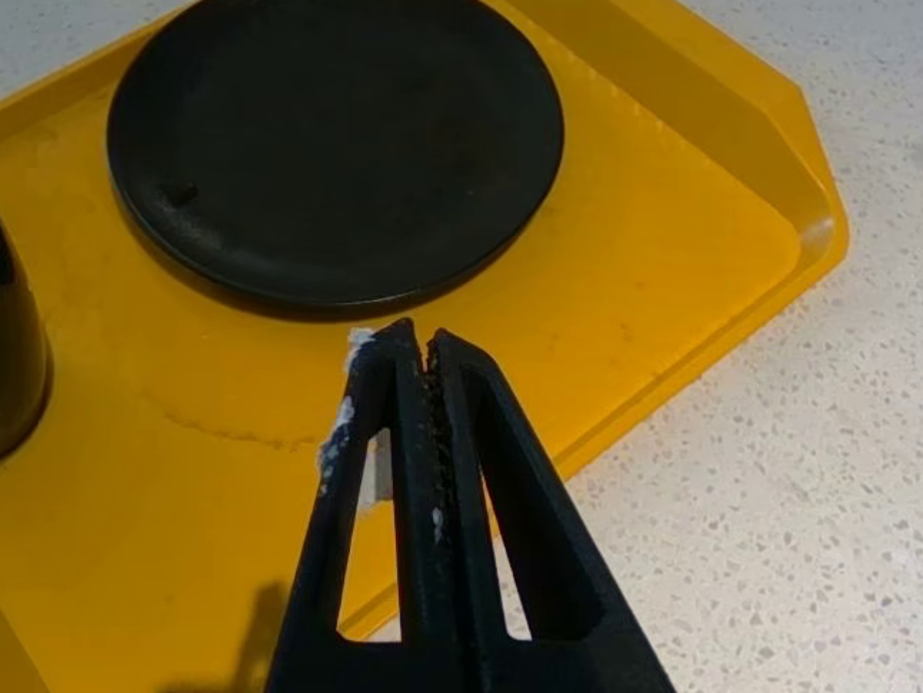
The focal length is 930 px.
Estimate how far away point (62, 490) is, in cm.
34.8
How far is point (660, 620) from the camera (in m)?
0.324
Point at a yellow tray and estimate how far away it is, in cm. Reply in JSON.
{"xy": [59, 582], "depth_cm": 33.2}
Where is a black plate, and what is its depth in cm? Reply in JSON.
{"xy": [339, 115], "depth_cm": 42.5}
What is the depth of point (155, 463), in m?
0.353
